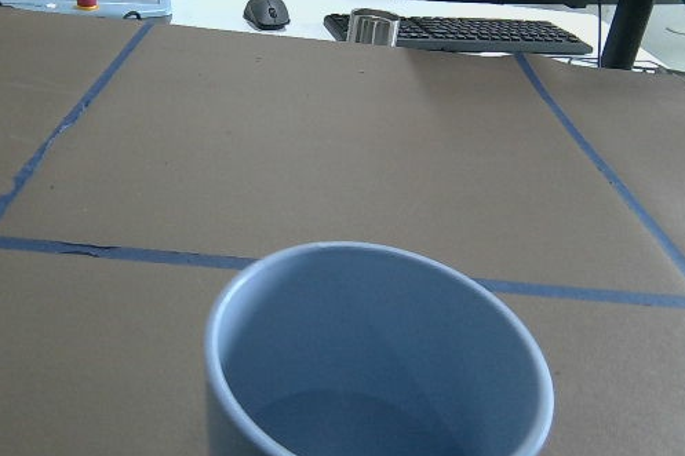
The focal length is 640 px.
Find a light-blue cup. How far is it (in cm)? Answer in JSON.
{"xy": [379, 369], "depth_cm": 19.0}
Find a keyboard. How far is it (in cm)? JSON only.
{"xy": [463, 33], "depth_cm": 105.8}
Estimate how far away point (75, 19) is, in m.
0.665
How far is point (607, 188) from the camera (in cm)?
45.2
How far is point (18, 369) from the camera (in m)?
0.261
